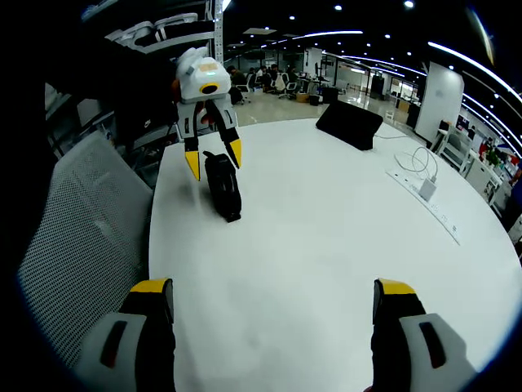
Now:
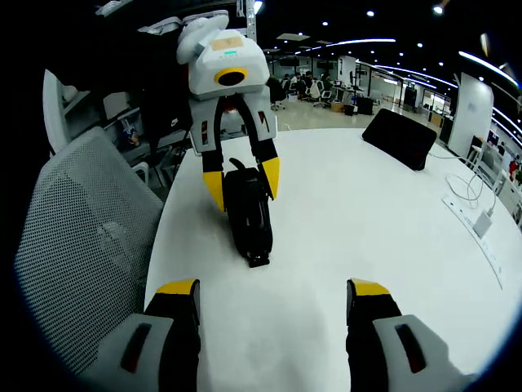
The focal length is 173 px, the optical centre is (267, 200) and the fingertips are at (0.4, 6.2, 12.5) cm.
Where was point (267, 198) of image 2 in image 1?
[234, 170]
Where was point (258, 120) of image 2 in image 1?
[225, 115]
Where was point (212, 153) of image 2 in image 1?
[191, 139]
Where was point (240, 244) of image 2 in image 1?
[218, 205]
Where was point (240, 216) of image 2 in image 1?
[217, 183]
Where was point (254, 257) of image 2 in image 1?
[230, 214]
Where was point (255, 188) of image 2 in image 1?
[226, 165]
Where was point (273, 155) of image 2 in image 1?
[236, 138]
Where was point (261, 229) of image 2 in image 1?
[233, 193]
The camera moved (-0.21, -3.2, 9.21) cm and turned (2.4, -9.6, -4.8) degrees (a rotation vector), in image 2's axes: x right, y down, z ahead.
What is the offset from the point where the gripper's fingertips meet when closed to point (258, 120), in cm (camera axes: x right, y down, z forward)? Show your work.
In image 1: (225, 115)
Lens distortion: too large to triangulate
Estimated depth ~ 17.3 cm
Right of the camera ~ -0.9 cm
Down from the camera ~ -8.7 cm
From the fingertips = (right, down, depth) - fingertips = (-0.9, -8.7, 17.3) - (0.4, 6.2, 12.5) = (-1.3, -14.9, 4.8) cm
Between the fingers? no
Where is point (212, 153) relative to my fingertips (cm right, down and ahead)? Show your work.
In image 1: (191, 139)
Lens distortion: too large to triangulate
Estimated depth ~ 17.1 cm
Right of the camera ~ -5.8 cm
Down from the camera ~ -4.9 cm
From the fingertips = (right, down, depth) - fingertips = (-5.8, -4.9, 17.1) - (0.4, 6.2, 12.5) = (-6.2, -11.1, 4.6) cm
Between the fingers? no
